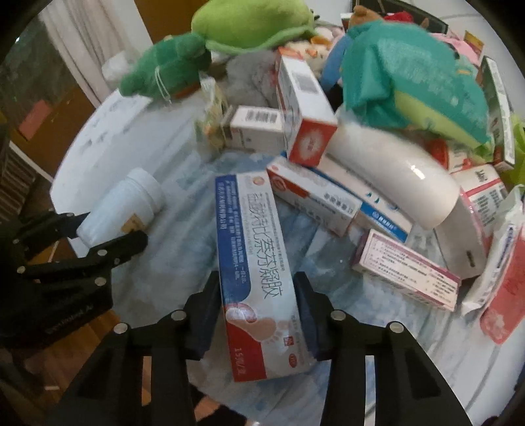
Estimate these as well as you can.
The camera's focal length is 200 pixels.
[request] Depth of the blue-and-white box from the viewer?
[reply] I'd estimate 11.1 centimetres.
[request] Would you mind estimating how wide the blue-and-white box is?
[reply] roughly 3.9 centimetres
